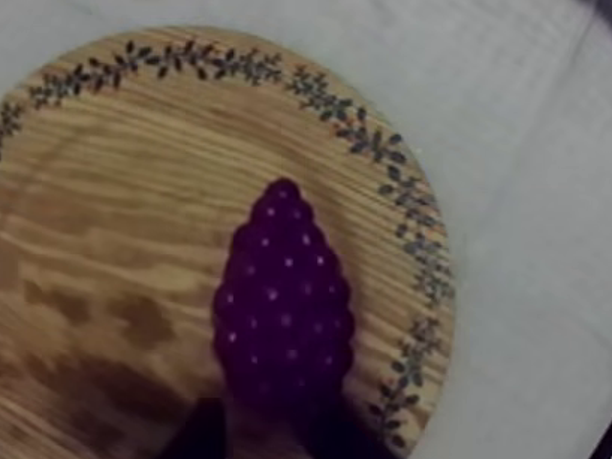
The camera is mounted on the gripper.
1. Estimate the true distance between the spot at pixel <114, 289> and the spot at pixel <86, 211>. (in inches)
Around 2.1 inches, point to point.
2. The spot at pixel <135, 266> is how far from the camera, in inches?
Roughly 13.1 inches.
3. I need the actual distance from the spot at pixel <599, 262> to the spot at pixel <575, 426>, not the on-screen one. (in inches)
My estimate is 4.0 inches.
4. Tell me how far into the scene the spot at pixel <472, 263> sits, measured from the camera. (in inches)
Estimated at 13.0 inches.
